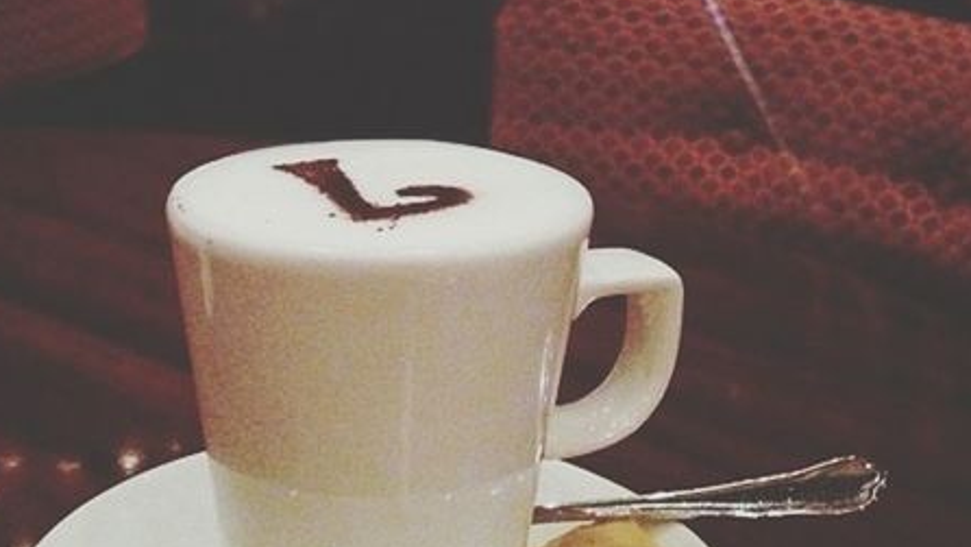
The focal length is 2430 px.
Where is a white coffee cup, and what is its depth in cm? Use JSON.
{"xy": [395, 410], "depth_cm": 44.8}
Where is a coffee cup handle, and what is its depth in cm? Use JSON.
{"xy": [632, 356], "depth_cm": 51.5}
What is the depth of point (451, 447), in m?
0.454
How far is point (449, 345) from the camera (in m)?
0.446
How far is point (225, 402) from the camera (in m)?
0.465
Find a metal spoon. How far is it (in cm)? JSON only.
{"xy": [741, 497], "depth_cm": 52.4}
